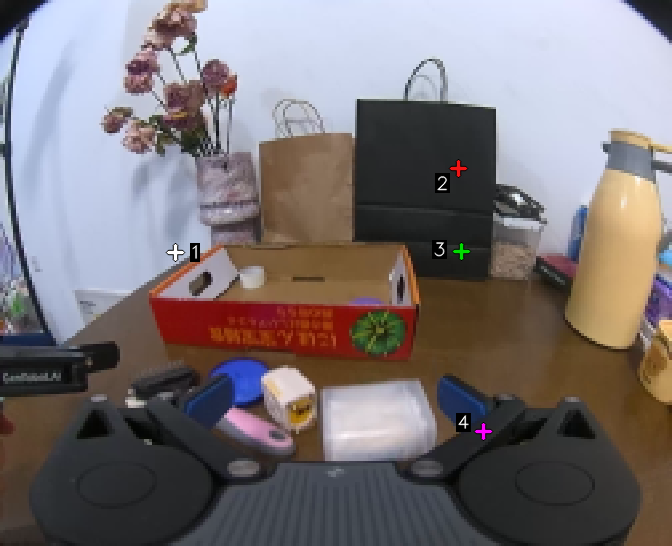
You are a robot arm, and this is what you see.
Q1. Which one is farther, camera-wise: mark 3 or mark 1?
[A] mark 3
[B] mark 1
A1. [B] mark 1

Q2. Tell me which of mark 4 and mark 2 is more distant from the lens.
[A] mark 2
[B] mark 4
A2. [A] mark 2

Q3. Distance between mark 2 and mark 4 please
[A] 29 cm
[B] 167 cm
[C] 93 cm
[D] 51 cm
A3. [D] 51 cm

